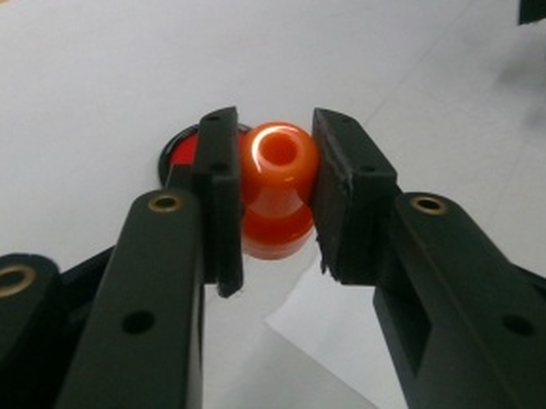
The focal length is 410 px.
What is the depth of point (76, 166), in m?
0.232
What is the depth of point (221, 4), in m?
0.354
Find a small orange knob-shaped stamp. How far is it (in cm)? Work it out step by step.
Location: (277, 147)
Opposite edges: (279, 123), (279, 257)
Size in pixels = 257 - 123 = 134 px
True size ≈ 3.6 cm
Distance from the camera = focal length × true size / size in pixels = 410 × 3.6 / 134 = 11.0 cm
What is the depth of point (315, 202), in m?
0.104
